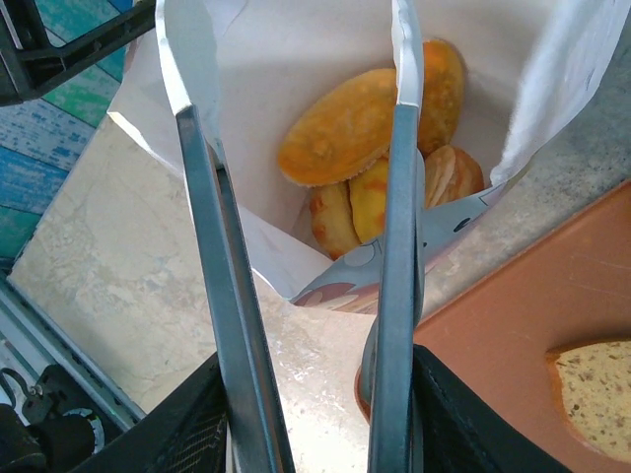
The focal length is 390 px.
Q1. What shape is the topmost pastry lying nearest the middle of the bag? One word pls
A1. Oval

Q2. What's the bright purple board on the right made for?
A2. It's orange-brown, not purple.

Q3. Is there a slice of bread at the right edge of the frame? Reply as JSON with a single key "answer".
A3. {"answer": "yes"}

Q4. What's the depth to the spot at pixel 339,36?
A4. Judging by eye, the spot at pixel 339,36 is 26.8 cm from the camera.

